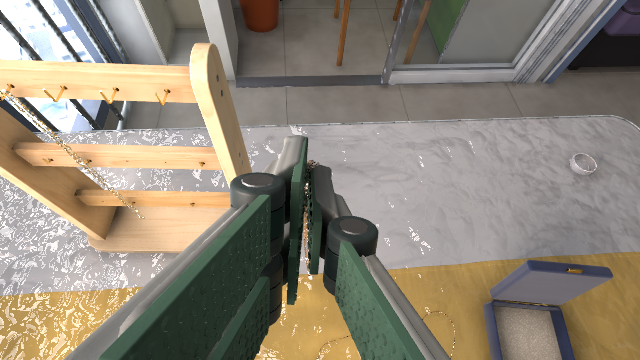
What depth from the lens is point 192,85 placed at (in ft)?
0.704

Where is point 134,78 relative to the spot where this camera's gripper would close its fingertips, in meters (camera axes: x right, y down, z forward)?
(-0.124, -0.083, 0.052)

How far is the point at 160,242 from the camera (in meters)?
0.455

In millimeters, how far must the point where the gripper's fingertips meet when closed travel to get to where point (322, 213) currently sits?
35

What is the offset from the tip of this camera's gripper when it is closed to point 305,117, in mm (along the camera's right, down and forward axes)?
(-63, -315, 1386)

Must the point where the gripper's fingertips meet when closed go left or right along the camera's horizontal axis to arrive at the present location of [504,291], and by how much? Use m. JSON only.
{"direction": "right", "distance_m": 0.239}

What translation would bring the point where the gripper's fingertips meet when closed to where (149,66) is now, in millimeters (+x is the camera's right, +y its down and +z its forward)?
(-113, -91, 52)

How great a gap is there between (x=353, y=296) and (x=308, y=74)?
1.711 metres

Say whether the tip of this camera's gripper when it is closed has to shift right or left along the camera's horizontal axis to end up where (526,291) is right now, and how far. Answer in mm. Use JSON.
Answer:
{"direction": "right", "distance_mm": 264}

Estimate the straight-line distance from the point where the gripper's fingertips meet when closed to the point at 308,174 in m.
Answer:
0.015

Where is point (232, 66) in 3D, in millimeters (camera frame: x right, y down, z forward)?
(-431, -559, 1579)

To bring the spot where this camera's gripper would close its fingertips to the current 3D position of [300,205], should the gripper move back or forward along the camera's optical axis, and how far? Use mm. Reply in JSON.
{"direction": "back", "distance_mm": 49}

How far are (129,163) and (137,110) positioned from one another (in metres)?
1.414

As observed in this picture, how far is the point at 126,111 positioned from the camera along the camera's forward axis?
1.341 meters

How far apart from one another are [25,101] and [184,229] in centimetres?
72.4

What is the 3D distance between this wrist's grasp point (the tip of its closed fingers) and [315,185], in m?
0.018

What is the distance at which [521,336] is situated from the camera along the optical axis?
1.387 feet

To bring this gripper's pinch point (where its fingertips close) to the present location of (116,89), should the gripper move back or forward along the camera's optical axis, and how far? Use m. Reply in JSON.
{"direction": "forward", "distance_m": 0.060}

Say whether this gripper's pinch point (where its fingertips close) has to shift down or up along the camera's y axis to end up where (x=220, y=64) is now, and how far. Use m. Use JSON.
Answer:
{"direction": "up", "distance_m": 0.098}

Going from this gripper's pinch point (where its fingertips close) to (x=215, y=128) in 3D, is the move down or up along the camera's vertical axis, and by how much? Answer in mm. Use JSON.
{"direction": "up", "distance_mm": 51}
